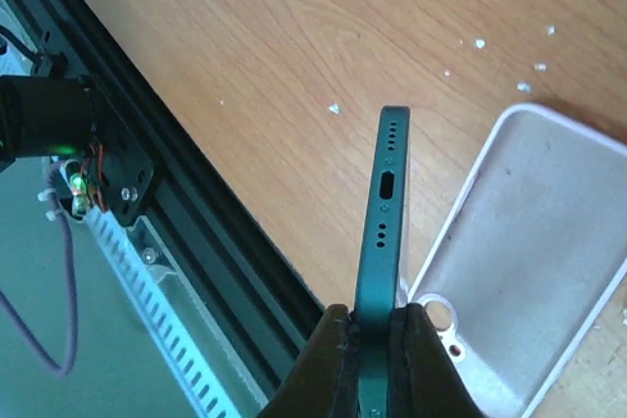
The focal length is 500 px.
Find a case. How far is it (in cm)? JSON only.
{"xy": [558, 208], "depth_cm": 22.1}
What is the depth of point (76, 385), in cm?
46.5
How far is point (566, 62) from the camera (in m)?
0.22
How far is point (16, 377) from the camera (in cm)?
53.6
